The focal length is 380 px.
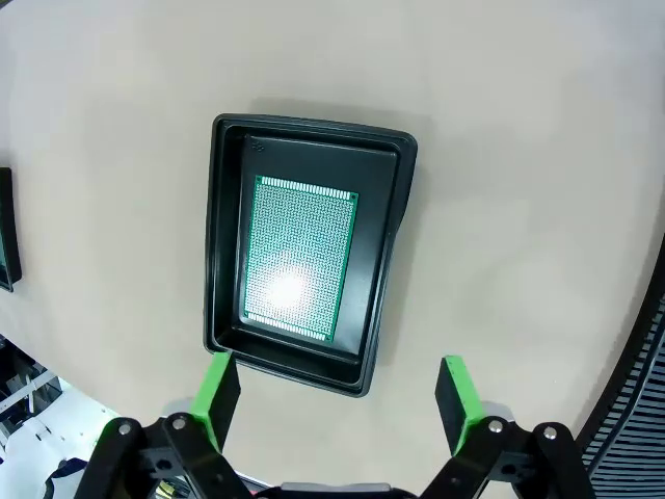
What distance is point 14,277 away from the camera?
39.8 cm

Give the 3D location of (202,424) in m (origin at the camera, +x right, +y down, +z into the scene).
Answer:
(-0.037, 0.047, 0.095)

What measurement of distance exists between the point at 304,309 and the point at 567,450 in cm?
23.3

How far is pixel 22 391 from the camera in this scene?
4.348 ft

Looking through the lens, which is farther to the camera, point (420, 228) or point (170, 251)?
point (170, 251)

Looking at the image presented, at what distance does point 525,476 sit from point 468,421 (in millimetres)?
26

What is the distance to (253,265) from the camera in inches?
11.63

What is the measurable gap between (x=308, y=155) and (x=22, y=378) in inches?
100.57

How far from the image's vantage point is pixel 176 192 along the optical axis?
29.9 centimetres

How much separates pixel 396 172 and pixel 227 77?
0.15 meters

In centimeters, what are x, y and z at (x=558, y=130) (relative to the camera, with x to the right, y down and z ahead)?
(15.1, -8.6, 20.6)

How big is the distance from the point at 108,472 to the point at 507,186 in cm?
25.5

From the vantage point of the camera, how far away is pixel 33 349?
0.47 metres

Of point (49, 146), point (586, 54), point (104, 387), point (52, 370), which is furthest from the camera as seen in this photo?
point (52, 370)

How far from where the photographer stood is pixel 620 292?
0.22 metres

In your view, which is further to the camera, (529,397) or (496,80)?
(529,397)

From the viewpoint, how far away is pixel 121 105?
292 millimetres

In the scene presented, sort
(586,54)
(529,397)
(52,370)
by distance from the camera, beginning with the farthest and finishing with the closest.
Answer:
1. (52,370)
2. (529,397)
3. (586,54)

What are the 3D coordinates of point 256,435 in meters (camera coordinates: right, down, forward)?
(-0.078, 0.181, 0.351)

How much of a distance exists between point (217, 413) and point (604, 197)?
0.26 meters

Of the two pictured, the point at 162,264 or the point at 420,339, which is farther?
the point at 162,264

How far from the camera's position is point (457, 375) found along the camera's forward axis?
11.8 cm

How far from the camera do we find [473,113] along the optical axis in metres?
0.22
